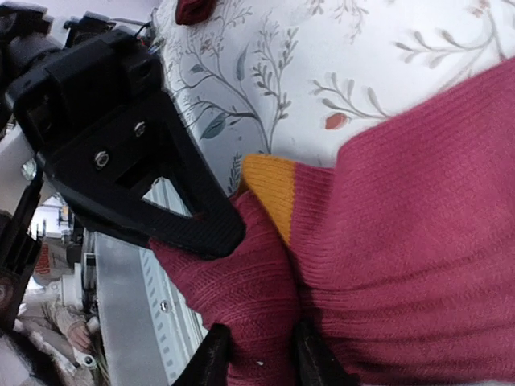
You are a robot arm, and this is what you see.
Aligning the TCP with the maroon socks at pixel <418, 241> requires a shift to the right.
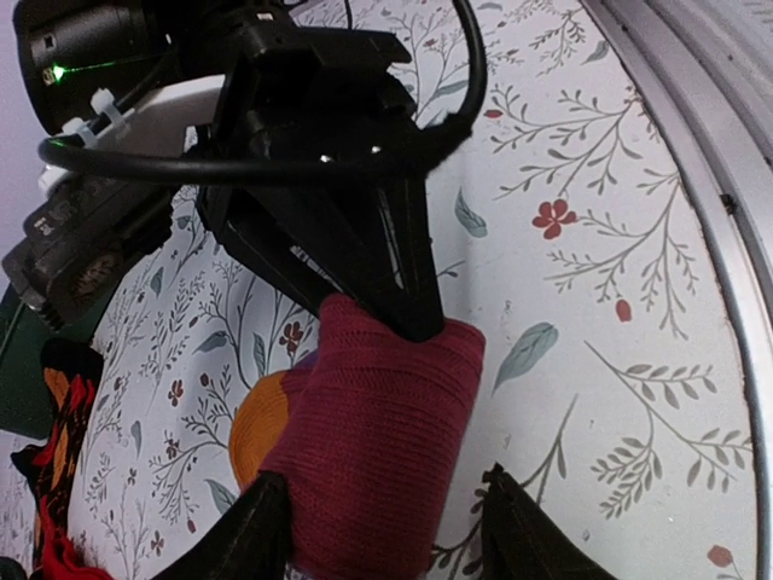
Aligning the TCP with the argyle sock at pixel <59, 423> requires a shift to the left.
